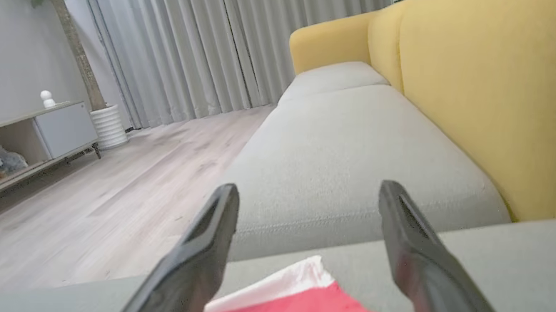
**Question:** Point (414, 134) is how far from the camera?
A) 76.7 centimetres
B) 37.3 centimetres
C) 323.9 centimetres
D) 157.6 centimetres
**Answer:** A)

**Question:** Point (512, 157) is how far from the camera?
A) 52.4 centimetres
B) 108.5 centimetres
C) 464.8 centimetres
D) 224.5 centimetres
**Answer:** A)

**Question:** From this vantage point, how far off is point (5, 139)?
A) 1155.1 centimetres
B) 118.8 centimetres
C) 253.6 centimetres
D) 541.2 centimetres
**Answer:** C)

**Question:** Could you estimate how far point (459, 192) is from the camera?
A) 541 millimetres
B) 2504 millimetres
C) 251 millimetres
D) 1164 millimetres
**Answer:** A)

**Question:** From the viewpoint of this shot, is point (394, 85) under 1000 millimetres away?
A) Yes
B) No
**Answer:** B)

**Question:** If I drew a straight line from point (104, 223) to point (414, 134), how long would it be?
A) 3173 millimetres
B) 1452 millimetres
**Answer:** B)

